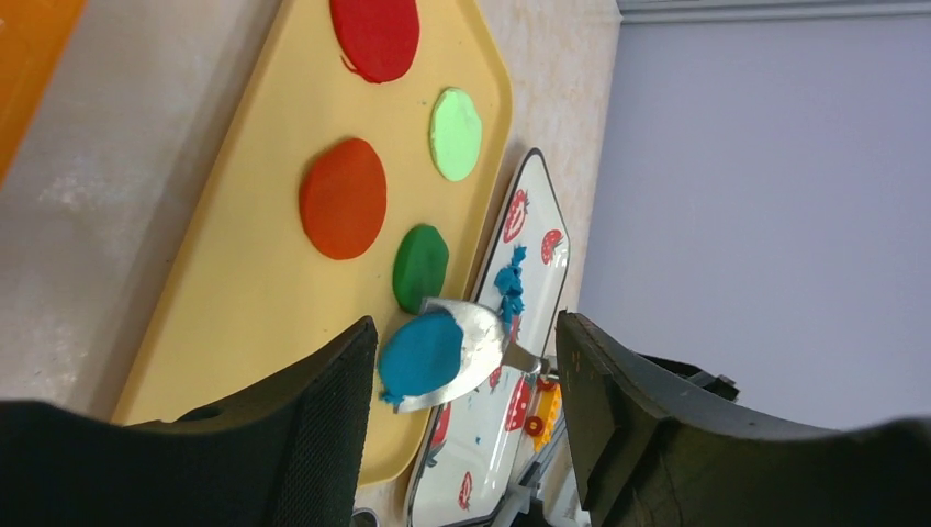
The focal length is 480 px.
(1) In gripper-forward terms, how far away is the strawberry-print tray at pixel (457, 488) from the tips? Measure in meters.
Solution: About 0.047 meters along the axis.
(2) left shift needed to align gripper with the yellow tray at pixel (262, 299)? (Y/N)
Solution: Y
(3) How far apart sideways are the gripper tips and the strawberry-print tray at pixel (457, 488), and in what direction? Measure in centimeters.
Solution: Should be 1.6 centimeters to the left.
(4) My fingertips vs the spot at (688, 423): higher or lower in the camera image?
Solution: The fingertips are higher in the camera image.
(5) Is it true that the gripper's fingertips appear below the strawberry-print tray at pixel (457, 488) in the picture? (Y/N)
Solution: N.
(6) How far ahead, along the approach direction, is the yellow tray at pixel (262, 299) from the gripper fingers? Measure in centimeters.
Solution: Around 3.7 centimeters forward.
